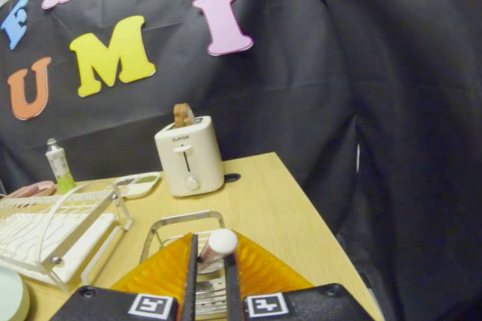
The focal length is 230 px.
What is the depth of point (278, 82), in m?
0.758
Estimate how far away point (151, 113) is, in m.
0.798
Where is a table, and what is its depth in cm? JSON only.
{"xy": [277, 217], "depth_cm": 32.6}
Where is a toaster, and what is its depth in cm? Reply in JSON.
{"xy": [188, 156], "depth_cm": 45.9}
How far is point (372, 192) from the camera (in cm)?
69.7
